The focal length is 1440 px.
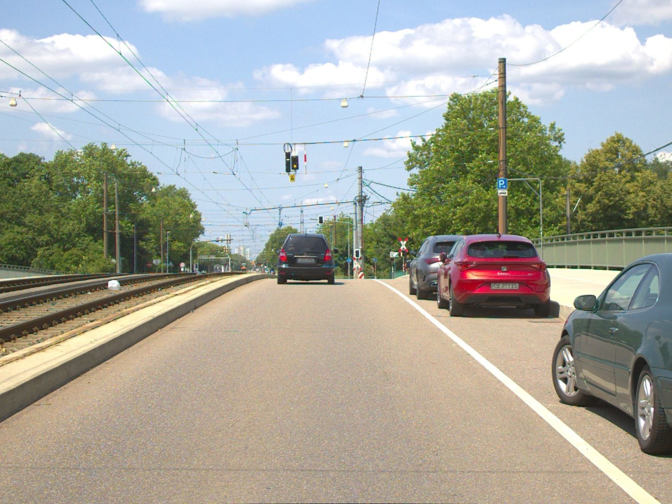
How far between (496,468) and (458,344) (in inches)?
391

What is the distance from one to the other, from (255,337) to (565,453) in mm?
10536

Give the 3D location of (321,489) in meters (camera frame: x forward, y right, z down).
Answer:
(8.39, -0.09, 1.37)

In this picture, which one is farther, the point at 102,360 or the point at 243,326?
the point at 243,326

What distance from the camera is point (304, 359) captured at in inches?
665

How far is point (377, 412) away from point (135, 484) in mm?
3798

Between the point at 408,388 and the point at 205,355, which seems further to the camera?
the point at 205,355

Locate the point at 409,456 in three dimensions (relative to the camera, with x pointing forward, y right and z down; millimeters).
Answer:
(9799, 500, 1384)

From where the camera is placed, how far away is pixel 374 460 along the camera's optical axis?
9.46 m

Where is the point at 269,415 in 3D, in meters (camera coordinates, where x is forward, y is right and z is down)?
(11.78, -0.54, 1.32)

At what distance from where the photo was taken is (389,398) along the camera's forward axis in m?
13.1

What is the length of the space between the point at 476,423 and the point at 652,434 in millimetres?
1846

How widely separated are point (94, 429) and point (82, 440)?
1.34ft

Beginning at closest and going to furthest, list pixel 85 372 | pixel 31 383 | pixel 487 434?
pixel 487 434 → pixel 31 383 → pixel 85 372

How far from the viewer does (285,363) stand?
16.2 metres

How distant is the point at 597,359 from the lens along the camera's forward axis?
1164 centimetres

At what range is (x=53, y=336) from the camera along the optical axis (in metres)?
18.0

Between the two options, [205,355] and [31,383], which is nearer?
[31,383]

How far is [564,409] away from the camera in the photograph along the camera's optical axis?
40.3ft

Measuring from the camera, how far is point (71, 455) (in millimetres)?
9770

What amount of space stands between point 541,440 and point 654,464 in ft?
3.88

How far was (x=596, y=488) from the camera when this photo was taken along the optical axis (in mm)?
8717

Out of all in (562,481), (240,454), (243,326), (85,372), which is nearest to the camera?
(562,481)
